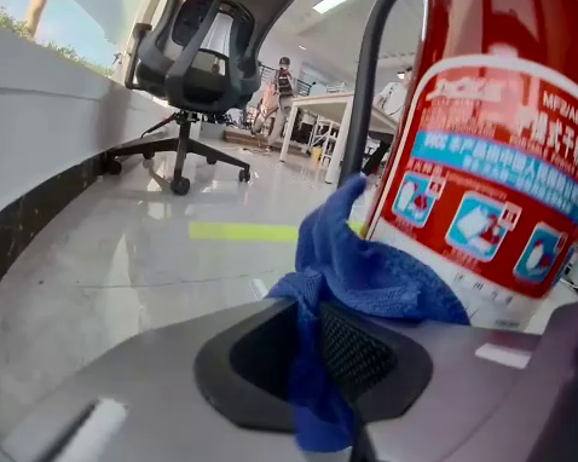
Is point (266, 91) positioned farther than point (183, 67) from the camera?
Yes

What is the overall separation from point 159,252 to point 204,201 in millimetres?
296

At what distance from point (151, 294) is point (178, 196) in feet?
1.380

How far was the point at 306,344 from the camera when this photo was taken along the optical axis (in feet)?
0.337

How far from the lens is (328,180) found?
1450mm

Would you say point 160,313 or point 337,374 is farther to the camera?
point 160,313

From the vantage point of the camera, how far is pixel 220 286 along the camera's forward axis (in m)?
0.304

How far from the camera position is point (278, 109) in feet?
8.794

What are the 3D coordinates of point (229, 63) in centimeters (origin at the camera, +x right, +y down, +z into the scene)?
(-21.9, -56.3, 46.2)

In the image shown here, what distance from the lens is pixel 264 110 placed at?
9.241 feet

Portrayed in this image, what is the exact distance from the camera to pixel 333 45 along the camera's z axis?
2811mm

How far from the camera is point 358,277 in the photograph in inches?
4.06

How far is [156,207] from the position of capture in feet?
1.545

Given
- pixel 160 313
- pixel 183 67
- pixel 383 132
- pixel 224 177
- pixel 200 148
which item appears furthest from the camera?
pixel 383 132

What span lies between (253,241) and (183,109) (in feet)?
1.782

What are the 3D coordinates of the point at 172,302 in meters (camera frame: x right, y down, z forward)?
(-0.174, 0.110, 0.247)

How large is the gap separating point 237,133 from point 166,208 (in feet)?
10.955
